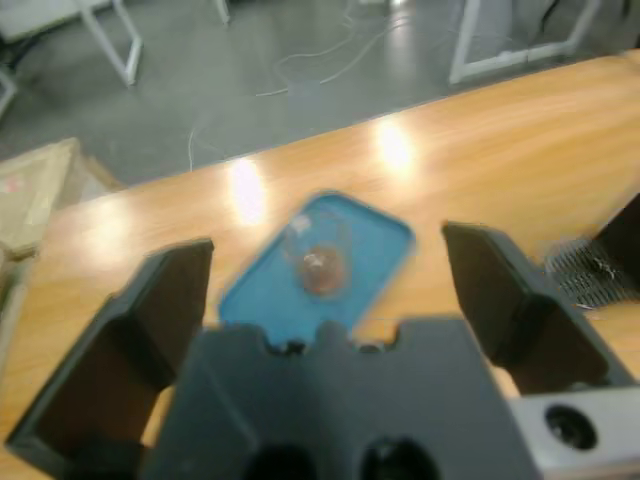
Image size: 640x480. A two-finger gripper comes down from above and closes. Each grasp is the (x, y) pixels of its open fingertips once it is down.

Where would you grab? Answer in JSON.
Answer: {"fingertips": [[289, 279], [356, 262]]}

